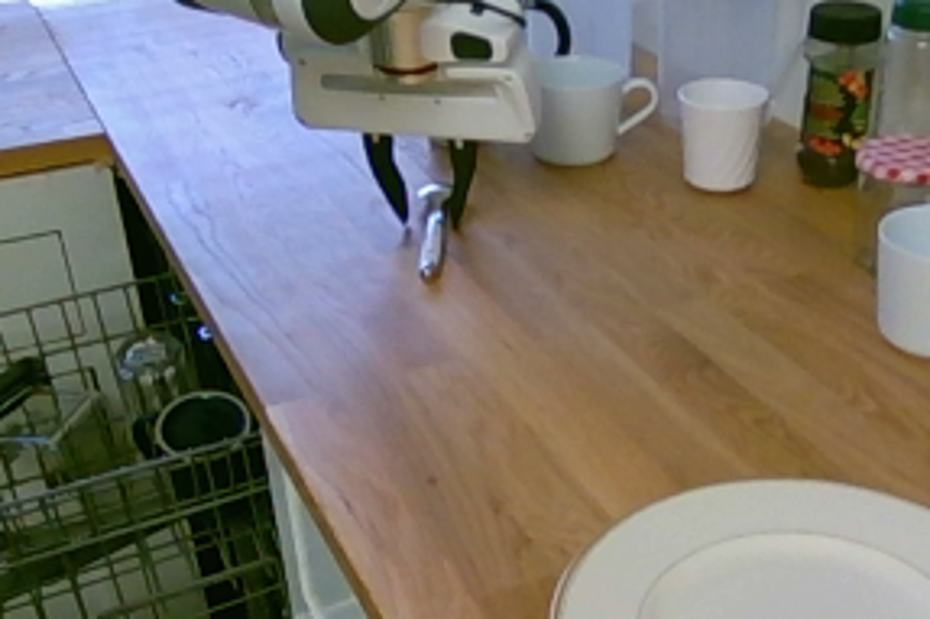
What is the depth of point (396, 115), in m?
1.011
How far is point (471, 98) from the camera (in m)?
0.989
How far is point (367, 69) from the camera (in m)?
0.985
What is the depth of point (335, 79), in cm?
99.9
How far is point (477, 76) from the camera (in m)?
0.970
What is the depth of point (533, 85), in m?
0.986
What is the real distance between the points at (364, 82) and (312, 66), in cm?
4.1
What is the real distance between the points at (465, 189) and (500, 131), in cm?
7.6
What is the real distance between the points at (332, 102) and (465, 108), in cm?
10.9
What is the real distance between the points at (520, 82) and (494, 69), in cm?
2.2
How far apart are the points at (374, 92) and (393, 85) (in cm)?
1.7
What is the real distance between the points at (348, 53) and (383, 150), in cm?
9.3
